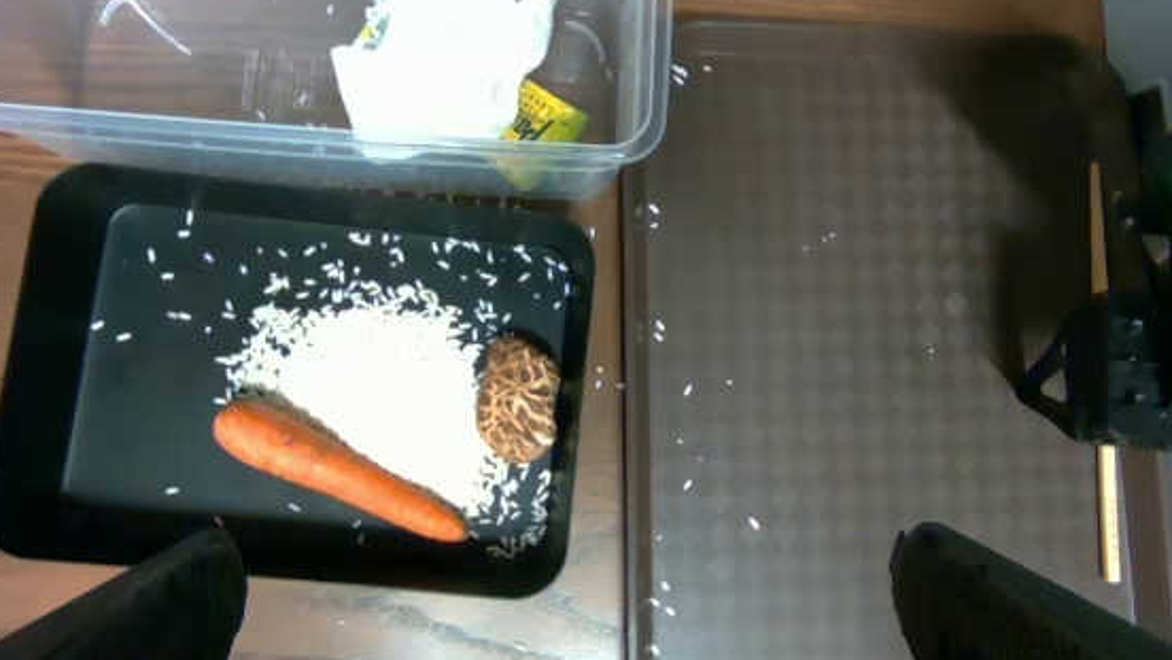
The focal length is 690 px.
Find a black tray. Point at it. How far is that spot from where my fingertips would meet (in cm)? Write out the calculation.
Where the fingertips would meet: pixel (562, 562), depth: about 9.5 cm
Black tray: pixel (109, 404), depth: about 35.5 cm
Forward = object depth - fingertip depth = 35.5 - 9.5 = 26.0 cm
Right of the fingertips: about -23.8 cm
Down from the fingertips: about 1.1 cm
Straight-line distance = sqrt(forward^2 + right^2 + down^2) = sqrt(26.0^2 + (-23.8)^2 + 1.1^2) = 35.3 cm
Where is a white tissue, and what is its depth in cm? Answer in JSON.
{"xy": [429, 85], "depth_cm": 34.2}
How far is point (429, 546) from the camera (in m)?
0.36
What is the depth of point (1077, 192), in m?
0.40
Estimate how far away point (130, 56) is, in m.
0.38
